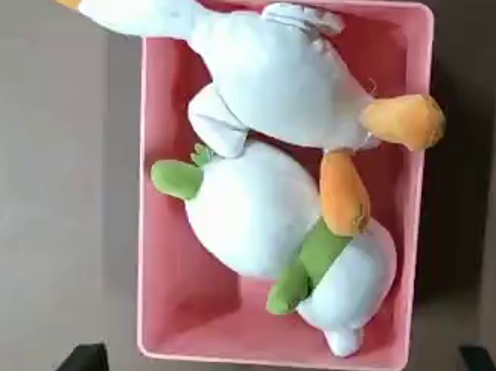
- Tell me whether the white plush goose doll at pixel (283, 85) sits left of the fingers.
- yes
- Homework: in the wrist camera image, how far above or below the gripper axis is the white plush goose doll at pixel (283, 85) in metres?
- up by 0.065 meters
